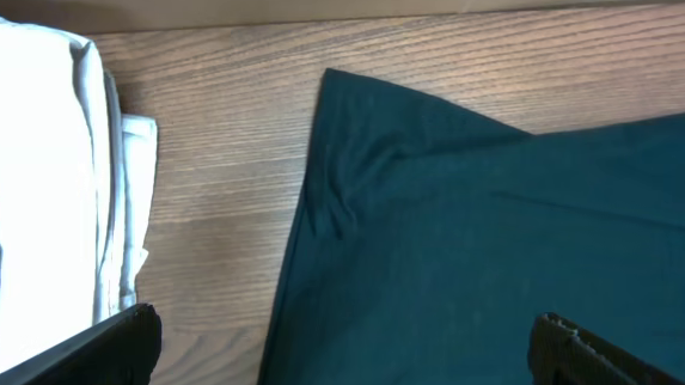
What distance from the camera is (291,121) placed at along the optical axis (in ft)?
1.091

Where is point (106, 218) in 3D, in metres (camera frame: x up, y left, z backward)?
(-0.017, 0.158, -0.262)

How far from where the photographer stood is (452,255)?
0.331 metres

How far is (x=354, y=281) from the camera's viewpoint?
1.054ft

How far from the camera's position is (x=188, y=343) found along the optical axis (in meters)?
0.306

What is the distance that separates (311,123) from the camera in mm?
334

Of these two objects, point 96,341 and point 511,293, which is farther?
point 511,293

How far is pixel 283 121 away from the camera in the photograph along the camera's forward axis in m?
0.332

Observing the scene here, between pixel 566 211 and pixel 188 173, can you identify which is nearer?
pixel 188 173

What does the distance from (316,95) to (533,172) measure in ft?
0.675

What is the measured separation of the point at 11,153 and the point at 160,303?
0.474 ft

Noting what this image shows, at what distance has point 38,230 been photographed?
24.1 cm

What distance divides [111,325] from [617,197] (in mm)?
403

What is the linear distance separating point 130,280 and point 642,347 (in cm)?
43.4

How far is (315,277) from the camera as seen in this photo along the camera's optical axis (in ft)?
1.046

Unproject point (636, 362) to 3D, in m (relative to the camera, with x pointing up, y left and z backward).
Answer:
(-0.030, -0.052, -0.067)

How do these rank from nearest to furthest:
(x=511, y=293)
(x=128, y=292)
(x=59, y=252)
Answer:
(x=59, y=252) → (x=128, y=292) → (x=511, y=293)

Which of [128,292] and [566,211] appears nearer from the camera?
[128,292]

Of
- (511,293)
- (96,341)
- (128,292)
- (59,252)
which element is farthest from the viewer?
(511,293)

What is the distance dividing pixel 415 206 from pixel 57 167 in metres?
0.258

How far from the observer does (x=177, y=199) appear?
317 mm

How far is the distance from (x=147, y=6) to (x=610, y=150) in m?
0.413

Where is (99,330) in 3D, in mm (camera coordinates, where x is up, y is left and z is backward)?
(-27, 48, -76)
